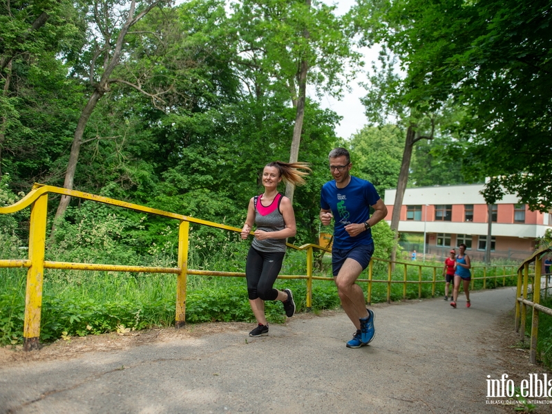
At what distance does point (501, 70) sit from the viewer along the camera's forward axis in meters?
8.32

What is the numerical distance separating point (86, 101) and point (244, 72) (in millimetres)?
9625

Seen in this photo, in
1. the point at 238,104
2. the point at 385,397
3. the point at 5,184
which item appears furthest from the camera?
the point at 238,104

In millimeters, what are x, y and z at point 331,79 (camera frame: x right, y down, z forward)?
(2546, -5844, 19749)

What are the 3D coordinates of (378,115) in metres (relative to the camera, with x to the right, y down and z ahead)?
(5.74, -5.11, 24.03)

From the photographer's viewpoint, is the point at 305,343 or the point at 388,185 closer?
the point at 305,343

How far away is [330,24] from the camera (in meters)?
17.0

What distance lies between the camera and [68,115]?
18322mm

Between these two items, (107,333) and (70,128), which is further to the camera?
(70,128)

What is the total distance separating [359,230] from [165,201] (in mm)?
16683

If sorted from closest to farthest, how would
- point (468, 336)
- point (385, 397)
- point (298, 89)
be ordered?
point (385, 397), point (468, 336), point (298, 89)

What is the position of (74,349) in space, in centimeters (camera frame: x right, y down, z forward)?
(-161, 114, 349)

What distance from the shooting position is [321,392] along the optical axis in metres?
2.96

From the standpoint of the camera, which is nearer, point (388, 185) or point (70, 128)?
point (70, 128)

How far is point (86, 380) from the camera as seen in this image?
2.82 meters

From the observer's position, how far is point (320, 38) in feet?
54.5

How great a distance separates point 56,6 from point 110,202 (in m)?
14.7

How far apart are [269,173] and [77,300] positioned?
2.27 metres

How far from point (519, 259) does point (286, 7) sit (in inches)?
1304

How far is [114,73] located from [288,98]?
8.21 m

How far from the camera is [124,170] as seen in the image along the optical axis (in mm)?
19218

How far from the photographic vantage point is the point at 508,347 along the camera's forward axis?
5.88 metres

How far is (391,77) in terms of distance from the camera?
23.0 metres
